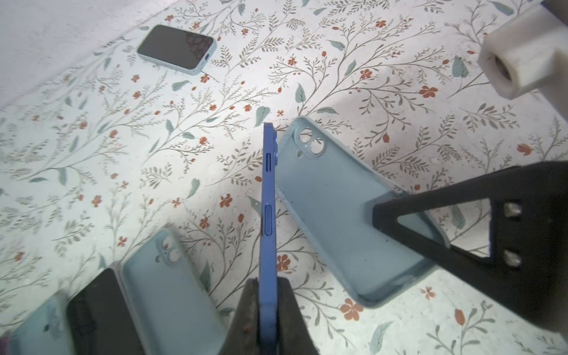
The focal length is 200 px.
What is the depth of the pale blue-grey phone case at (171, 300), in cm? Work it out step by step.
Real span: about 7.8 cm
Opposite edges: (137, 319), (201, 285)
Span in the image = sqrt((201 - 137)^2 + (319 - 285)^2) = 72 px
Depth = focal length * real span / span in the image = 200 * 7.8 / 72 = 21.7 cm
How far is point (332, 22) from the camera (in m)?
0.314
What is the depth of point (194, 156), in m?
0.281
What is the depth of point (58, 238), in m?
0.280
